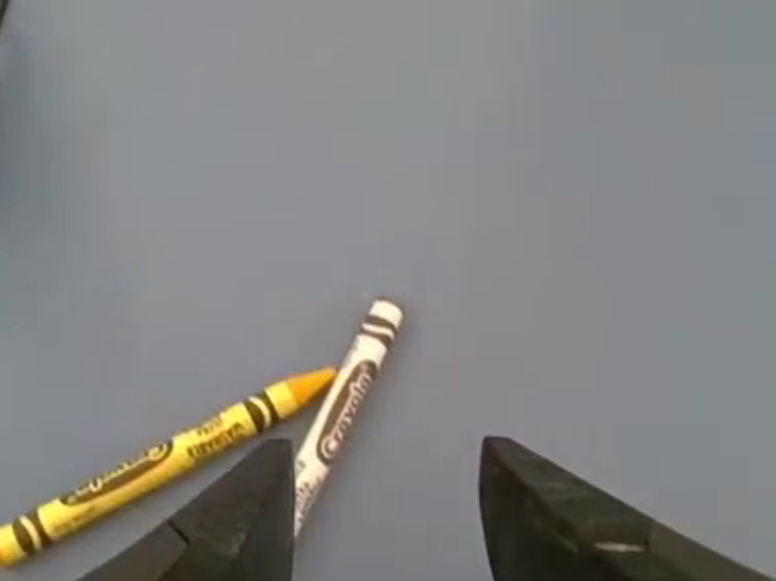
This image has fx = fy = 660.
From the viewpoint of someone looking back toward the camera, is the yellow crayon at pixel (25, 537) right of the white crayon at pixel (358, 372)?
Answer:
yes
Starting at the white crayon at pixel (358, 372) in the picture, which horizontal direction leads toward the yellow crayon at pixel (25, 537), right or left?
Answer:
left
